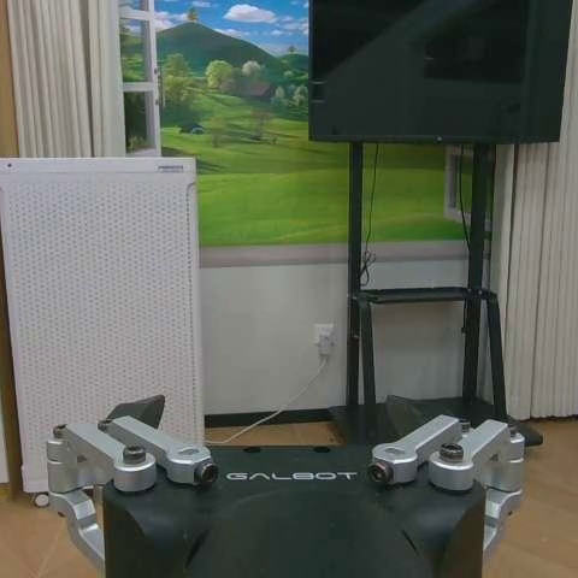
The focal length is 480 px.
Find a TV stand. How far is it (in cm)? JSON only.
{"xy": [422, 295], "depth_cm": 176.9}
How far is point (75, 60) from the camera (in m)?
1.61
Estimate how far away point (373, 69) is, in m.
1.61
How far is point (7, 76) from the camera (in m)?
1.56
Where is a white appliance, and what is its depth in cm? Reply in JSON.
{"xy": [100, 318], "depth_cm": 139.6}
